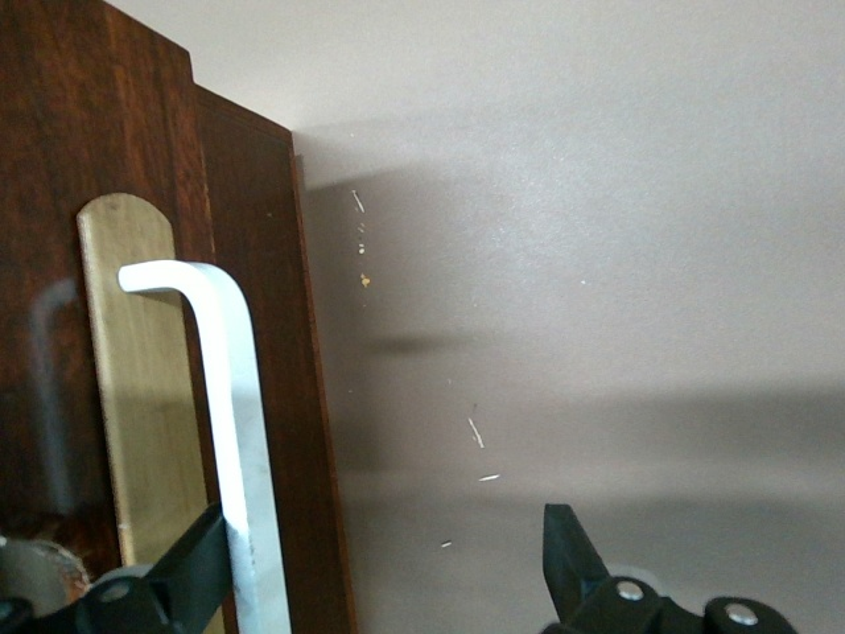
Please give the horizontal and the vertical move that line up the jaws with the white handle @ x=226, y=424. Answer in inches.
Shift 1.6 in to the left and 1.5 in up.
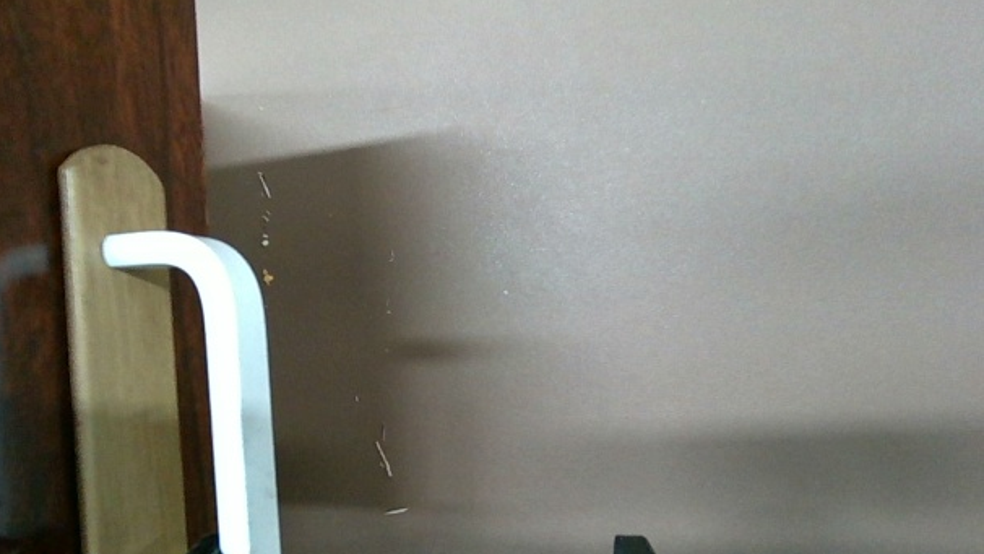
Please give the horizontal and the vertical move that line up the jaws with the handle bar @ x=246, y=405. Answer in inches.
Shift 1.4 in to the left and 1.8 in up.
